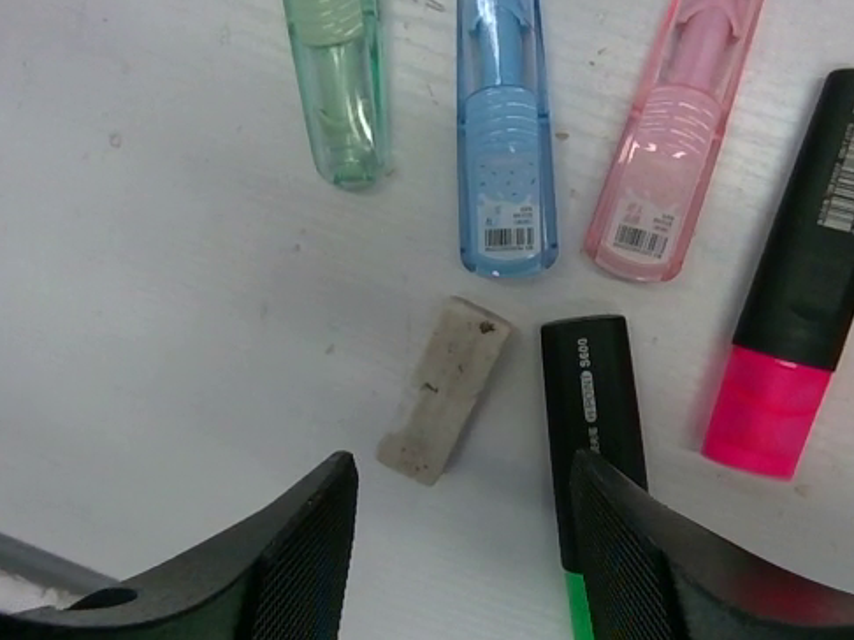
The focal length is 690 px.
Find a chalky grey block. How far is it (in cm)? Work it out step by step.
Pixel: (445, 389)
Endpoints: (404, 473), (482, 308)
Apparent size = √((482 − 404)² + (473 − 308)²) = 183 px
True size ≈ 5.6 cm
Distance from the camera = focal length × true size ÷ apparent size = 690 × 5.6 ÷ 183 = 21.1 cm
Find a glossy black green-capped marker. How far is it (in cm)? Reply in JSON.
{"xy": [593, 398], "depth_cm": 19.2}
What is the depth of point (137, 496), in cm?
23.5
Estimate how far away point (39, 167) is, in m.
0.21
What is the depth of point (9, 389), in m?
0.23
